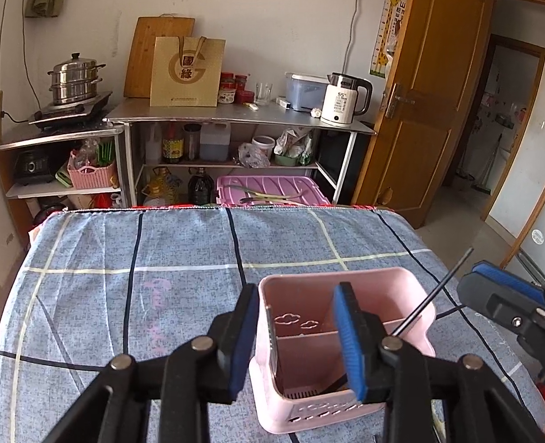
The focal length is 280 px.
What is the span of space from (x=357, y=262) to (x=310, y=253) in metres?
0.083

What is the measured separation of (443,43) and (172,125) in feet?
4.891

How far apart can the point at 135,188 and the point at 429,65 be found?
61.89 inches

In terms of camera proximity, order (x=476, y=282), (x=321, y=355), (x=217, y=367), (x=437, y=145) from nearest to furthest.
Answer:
(x=217, y=367) → (x=476, y=282) → (x=321, y=355) → (x=437, y=145)

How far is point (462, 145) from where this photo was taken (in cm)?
260.3

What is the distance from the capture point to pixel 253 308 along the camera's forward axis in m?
0.110

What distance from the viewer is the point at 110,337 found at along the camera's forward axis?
0.270 meters

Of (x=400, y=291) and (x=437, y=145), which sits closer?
(x=400, y=291)

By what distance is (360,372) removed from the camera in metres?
0.072

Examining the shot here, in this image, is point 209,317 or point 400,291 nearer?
point 400,291

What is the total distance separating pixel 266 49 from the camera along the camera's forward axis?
4.194 ft

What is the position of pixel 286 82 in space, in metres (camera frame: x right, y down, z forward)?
(0.064, -0.745, 1.344)

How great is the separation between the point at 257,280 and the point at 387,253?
0.259 metres

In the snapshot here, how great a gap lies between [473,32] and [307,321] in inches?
72.81

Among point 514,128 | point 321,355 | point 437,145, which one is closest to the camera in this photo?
point 321,355

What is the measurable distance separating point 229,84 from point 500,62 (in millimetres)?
3209

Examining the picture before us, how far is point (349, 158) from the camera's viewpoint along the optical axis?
127.3cm

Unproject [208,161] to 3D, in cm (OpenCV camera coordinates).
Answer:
(-34.8, -31.8, 143.1)

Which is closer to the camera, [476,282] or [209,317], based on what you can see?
[476,282]

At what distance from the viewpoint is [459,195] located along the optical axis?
8.965 ft

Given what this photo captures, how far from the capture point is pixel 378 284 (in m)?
0.245

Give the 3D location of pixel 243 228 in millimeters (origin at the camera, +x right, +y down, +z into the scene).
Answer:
(-50, 11, 476)

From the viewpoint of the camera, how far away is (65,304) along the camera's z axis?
0.939 feet
